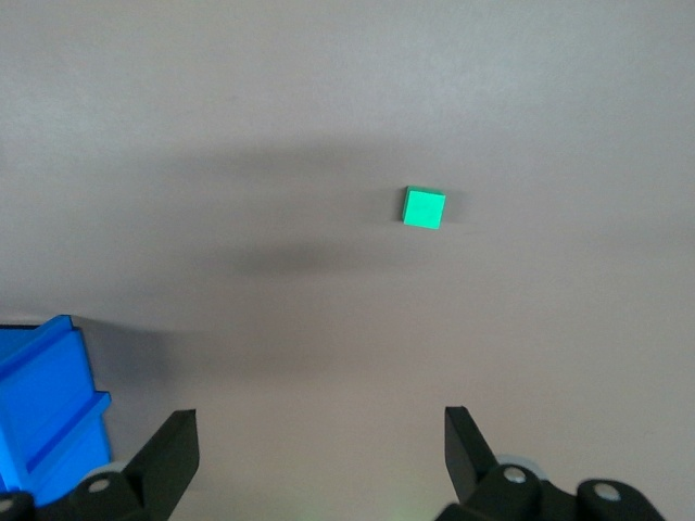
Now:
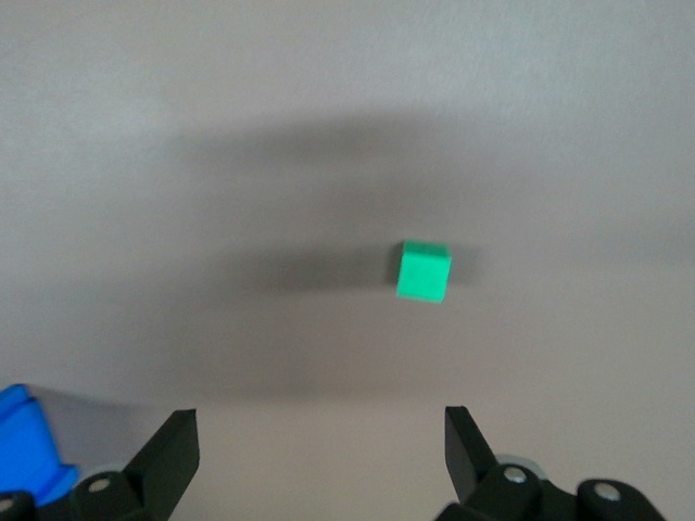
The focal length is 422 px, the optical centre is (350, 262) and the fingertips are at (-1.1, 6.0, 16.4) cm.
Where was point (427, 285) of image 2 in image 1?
[426, 216]
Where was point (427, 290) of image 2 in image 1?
[426, 220]
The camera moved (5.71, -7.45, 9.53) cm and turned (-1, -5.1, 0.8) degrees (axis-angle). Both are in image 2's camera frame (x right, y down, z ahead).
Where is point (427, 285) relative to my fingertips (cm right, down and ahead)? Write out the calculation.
In image 1: (426, 216)
Lens distortion: small
With the camera's turn undone = (426, 216) rotated by (1, 5.1, -0.8) degrees = (465, 206)
Parallax in y = 206 − 285 = -79 px
Pixels from centre = 206 − 262 = -56 px
Depth = (focal length × move down − pixels from centre × move ahead) / parallax = (422 × (-7.45) − (-56) × 9.53) / (-79) = (-3143.9 − (-533.68)) / (-79) = -2610.22 / (-79) = 33.0 cm
Right of the camera = (x − centre x) × depth / focal length = (427 − 350) × 33.0 / 422 = 6.0 cm
Down from the camera = (y − centre y) × depth / focal length = (285 − 262) × 33.0 / 422 = 1.8 cm
Offset = (right, down, depth) − fingertips = (6.0, 1.8, 33.0) − (-1.1, 6.0, 16.4) = (7.1, -4.2, 16.6) cm
Between the fingers? no
